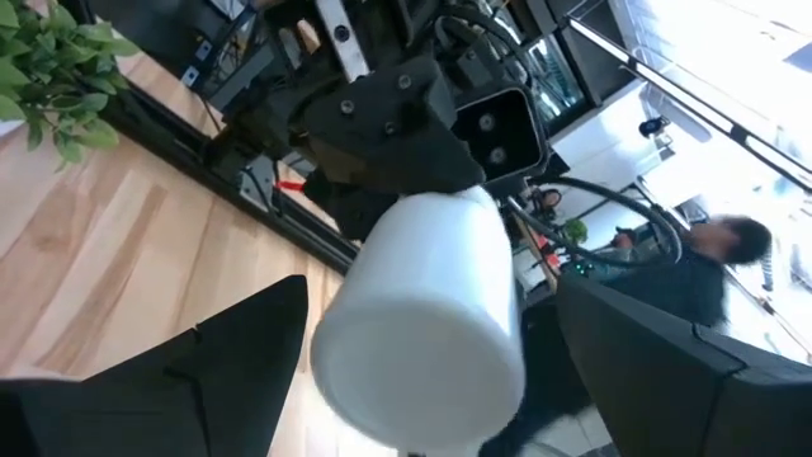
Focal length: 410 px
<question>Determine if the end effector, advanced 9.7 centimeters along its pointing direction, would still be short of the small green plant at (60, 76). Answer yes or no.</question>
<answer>yes</answer>
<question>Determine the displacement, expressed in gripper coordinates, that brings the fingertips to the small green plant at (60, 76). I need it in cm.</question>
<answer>left: 26 centimeters / up: 5 centimeters / forward: 22 centimeters</answer>
